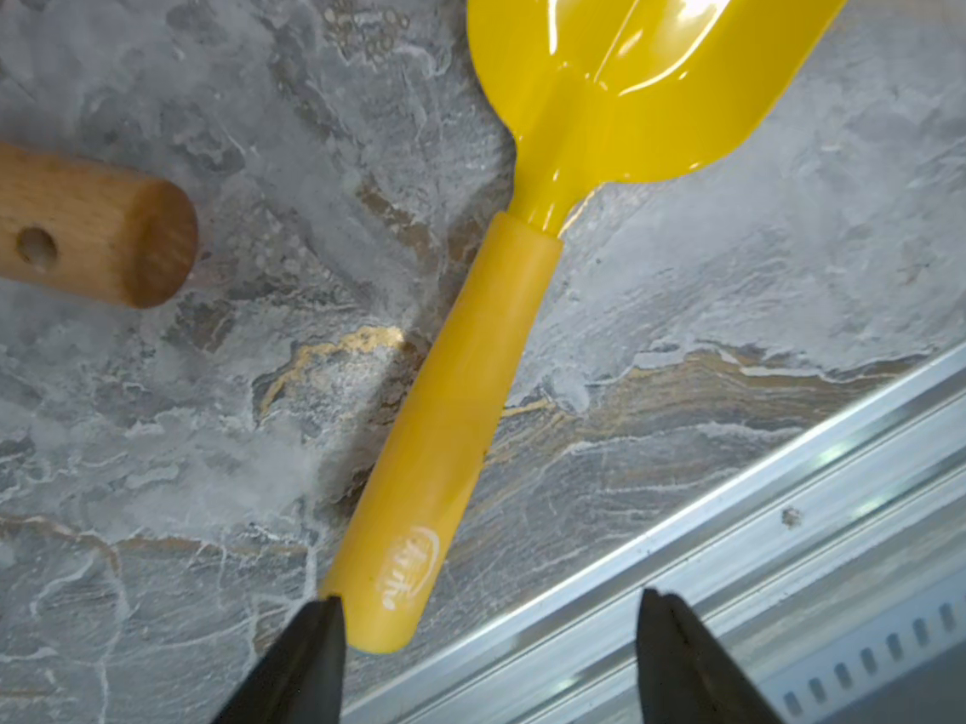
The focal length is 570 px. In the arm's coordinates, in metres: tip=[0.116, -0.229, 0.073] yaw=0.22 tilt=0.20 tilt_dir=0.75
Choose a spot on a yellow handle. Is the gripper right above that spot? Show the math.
Yellow handle: pixel (395, 546)
Going straight down, the gripper lands at: (461, 460)
Error right in the image ≈ -0.016 m
Error up in the image ≈ -0.017 m
Image right, in the arm's axes = (cos(yaw), sin(yaw)) = (cos(0.22), sin(0.22)) = (0.976, 0.218)
Image up, in the arm's axes = (-sin(yaw), cos(yaw)) = (-0.218, 0.976)
Move = error right × image right + error up × image up = -0.016 × (0.976, 0.218) + (-0.017) × (-0.218, 0.976) = (-0.012, -0.020) m
Target = tip + move = (0.116, -0.229) + (-0.012, -0.020) = (0.104, -0.249) m
Distance to move = √((-0.012)² + (-0.020)²) = 0.023 m
Lined up (within 0.02 m)? 0.023 ≥ 0.02, so no
